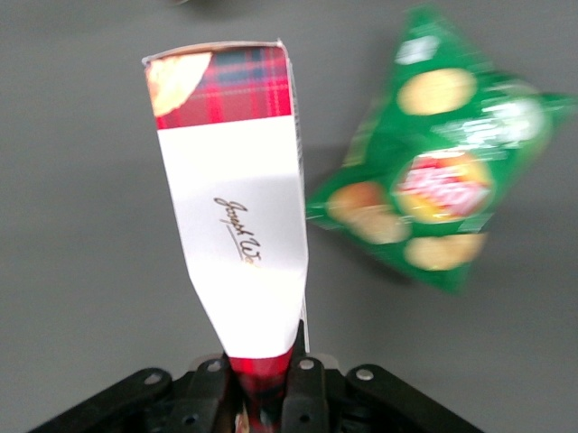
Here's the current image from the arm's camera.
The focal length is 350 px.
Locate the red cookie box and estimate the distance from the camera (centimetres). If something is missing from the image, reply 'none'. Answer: [230, 198], 10.7 cm
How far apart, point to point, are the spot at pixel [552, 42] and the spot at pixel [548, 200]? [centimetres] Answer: 14.3
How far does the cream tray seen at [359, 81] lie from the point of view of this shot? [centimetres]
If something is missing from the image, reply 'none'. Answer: none
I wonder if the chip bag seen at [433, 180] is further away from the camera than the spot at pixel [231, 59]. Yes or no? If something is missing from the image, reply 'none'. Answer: Yes.
